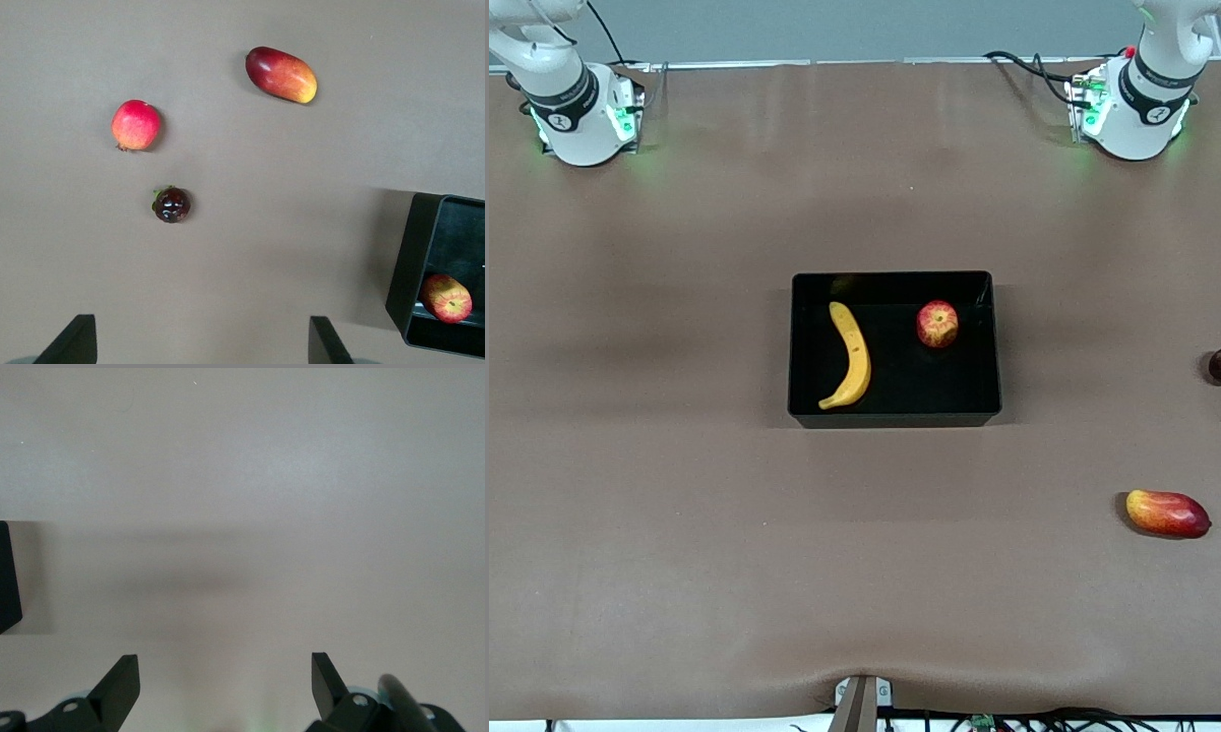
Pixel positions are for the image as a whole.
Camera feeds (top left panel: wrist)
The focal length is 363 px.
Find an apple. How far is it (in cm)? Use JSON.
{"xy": [446, 299], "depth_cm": 58.1}
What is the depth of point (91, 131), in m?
0.630
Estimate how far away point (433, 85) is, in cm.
59.2
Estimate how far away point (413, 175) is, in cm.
61.6
